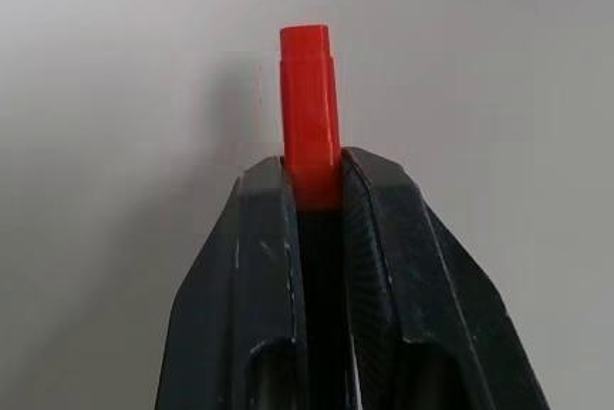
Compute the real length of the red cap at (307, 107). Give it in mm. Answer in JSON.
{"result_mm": 30}

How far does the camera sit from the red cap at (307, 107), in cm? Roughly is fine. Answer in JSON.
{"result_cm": 9}

